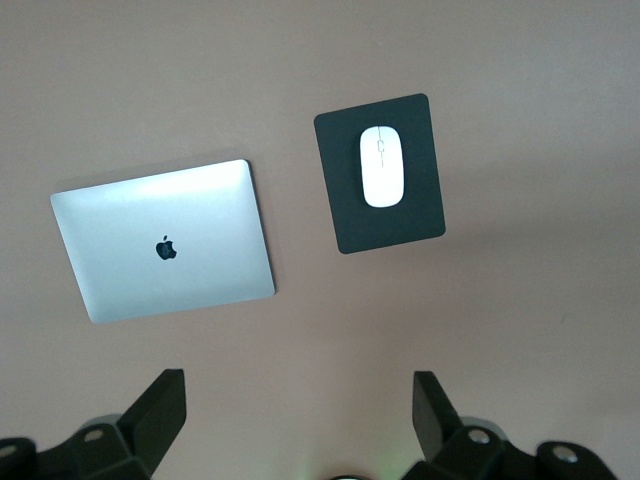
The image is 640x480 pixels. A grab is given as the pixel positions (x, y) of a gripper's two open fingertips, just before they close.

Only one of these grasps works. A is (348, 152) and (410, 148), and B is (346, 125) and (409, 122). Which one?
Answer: A

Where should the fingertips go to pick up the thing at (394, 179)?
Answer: [[354, 169], [407, 165]]

